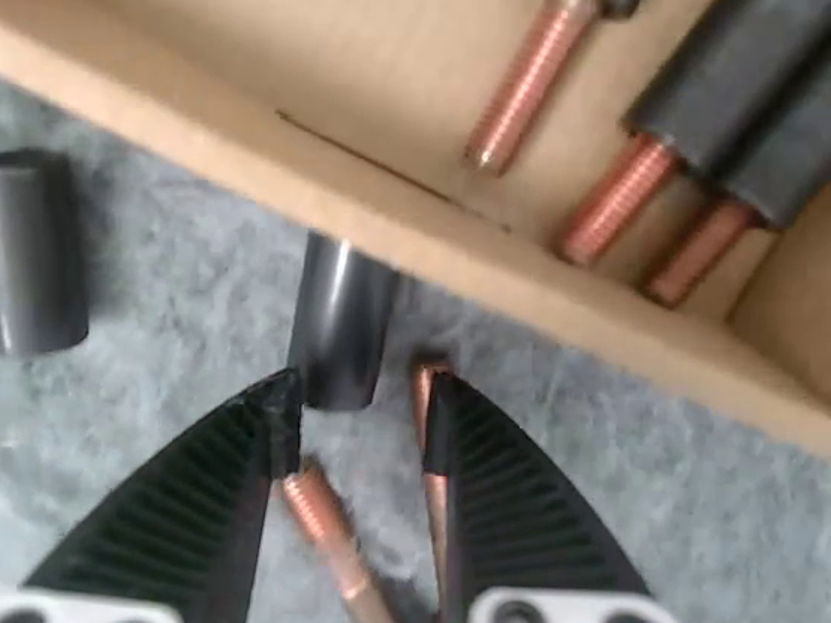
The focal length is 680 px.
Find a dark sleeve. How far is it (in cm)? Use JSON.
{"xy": [345, 322], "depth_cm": 13.0}
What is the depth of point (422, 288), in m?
0.145
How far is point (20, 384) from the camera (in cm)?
14.6
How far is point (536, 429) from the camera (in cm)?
15.5
